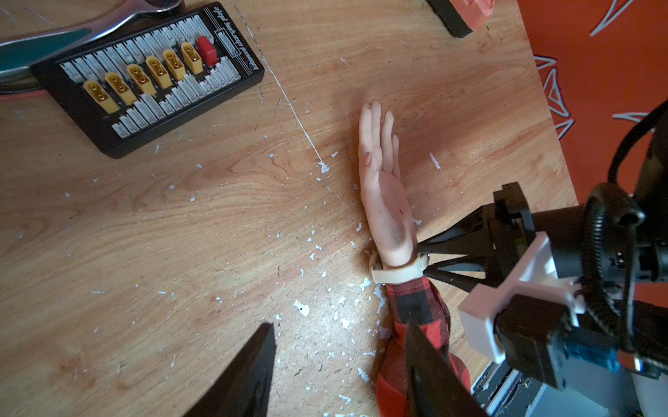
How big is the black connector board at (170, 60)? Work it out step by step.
Real size ≈ 14.2 cm
Edge pixels: (69, 115), (235, 26)
Size in the image = √((235 - 69)² + (115 - 26)²) = 188 px
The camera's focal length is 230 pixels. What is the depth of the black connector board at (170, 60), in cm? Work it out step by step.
Distance from the camera = focal length · real size / size in the image = 230 · 14.2 / 188 = 17.4 cm
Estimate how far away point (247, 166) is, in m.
0.23
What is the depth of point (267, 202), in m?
0.23
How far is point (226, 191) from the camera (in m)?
0.22
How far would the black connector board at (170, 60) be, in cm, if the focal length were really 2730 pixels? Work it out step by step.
Distance from the camera = focal length · real size / size in the image = 2730 · 14.2 / 188 = 206.2 cm
